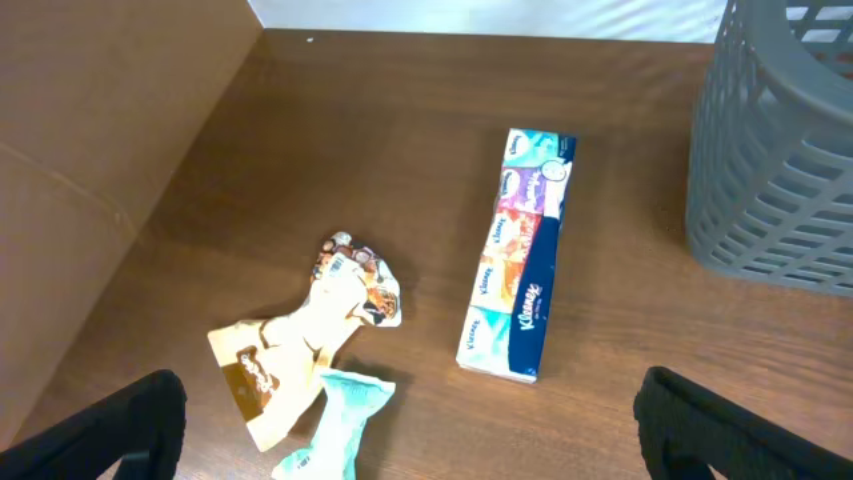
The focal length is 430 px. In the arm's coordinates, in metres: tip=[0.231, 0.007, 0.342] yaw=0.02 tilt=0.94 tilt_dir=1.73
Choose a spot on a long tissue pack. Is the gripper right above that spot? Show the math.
Long tissue pack: pixel (501, 342)
Going straight down, the gripper lands at: (498, 447)
Offset right in the image: about 0.011 m
Offset up in the image: about 0.085 m
Image right, in the arm's axes = (cos(yaw), sin(yaw)) = (cos(0.02), sin(0.02)) = (1.000, 0.020)
Image up, in the arm's axes = (-sin(yaw), cos(yaw)) = (-0.020, 1.000)
Move = offset right * image right + offset up * image up = 0.011 * (1.000, 0.020) + 0.085 * (-0.020, 1.000) = (0.009, 0.085) m
New position = tip + move = (0.231, 0.007) + (0.009, 0.085) = (0.240, 0.092) m
Distance to move = sqrt(0.009^2 + 0.085^2) = 0.085 m
Lined up (within 0.02 m)? 0.085 >= 0.02, so no
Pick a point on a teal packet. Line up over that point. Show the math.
Teal packet: pixel (360, 394)
Going straight down, the gripper lands at: (498, 447)
Offset right in the image: about -0.132 m
Offset up in the image: about 0.048 m
Image right, in the arm's axes = (cos(yaw), sin(yaw)) = (cos(0.02), sin(0.02)) = (1.000, 0.020)
Image up, in the arm's axes = (-sin(yaw), cos(yaw)) = (-0.020, 1.000)
Move = offset right * image right + offset up * image up = -0.132 * (1.000, 0.020) + 0.048 * (-0.020, 1.000) = (-0.133, 0.045) m
New position = tip + move = (0.231, 0.007) + (-0.133, 0.045) = (0.098, 0.052) m
Distance to move = sqrt((-0.133)^2 + 0.045^2) = 0.140 m
Lined up already (within 0.02 m)? 0.140 >= 0.02, so no
